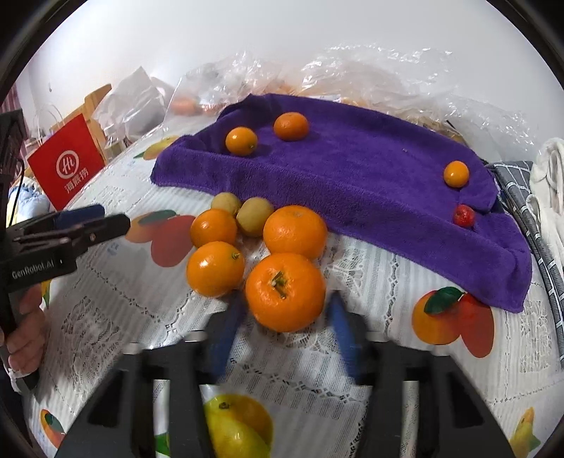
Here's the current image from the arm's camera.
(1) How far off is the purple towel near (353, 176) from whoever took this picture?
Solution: The depth is 7.8 inches.
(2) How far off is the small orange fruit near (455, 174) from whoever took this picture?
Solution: The depth is 7.1 inches.
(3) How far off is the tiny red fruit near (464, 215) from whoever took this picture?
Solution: The depth is 5.8 inches.
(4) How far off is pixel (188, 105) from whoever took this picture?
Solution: The depth is 13.0 inches.
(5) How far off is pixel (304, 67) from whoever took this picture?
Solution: The depth is 11.3 inches.
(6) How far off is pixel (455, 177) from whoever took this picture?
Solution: The depth is 7.2 inches.
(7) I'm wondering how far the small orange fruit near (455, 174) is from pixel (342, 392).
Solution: I'd say 9.5 inches.
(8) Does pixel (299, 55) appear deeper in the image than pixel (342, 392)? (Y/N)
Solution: Y
